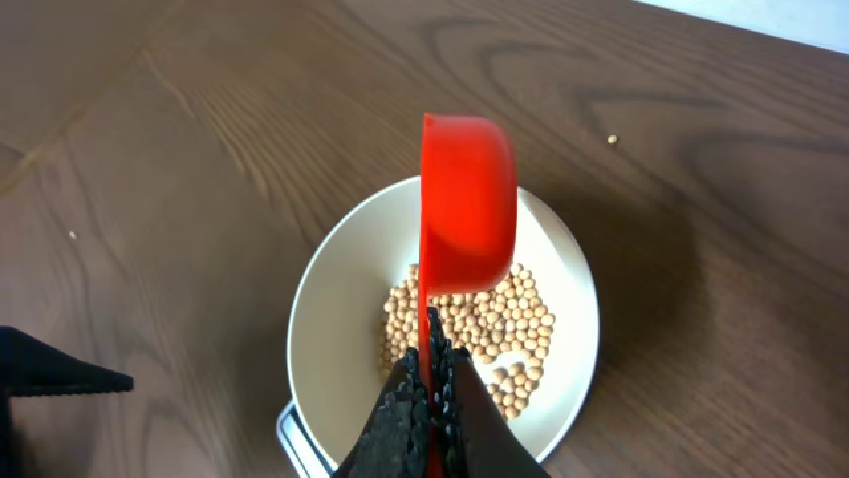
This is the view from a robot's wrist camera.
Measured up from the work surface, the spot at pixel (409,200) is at 9.2 cm.
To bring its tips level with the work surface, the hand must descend 21.0 cm.
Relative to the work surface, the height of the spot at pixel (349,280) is 7.7 cm.
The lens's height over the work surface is 30.3 cm.
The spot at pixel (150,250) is 0.0 cm above the work surface.
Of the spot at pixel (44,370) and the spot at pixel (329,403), the spot at pixel (329,403) is lower.
